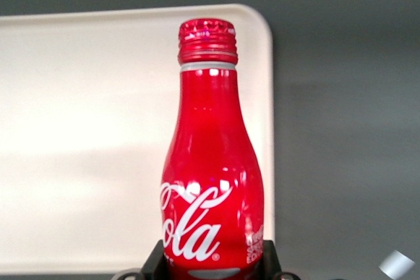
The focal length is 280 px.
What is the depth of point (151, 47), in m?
0.281
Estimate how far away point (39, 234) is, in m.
0.314
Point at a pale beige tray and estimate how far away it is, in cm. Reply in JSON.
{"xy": [82, 129], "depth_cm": 29.5}
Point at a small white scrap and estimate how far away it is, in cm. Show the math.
Position in the image: (395, 265)
Edge pixels: (386, 275), (405, 256)
Size in the image = √((405 - 386)² + (275 - 256)²) = 27 px
True size ≈ 3.0 cm
Distance = focal length × true size / size in the image = 280 × 3.0 / 27 = 31.1 cm
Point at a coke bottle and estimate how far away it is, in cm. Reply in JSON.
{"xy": [211, 179], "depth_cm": 11.6}
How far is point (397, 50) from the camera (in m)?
0.276
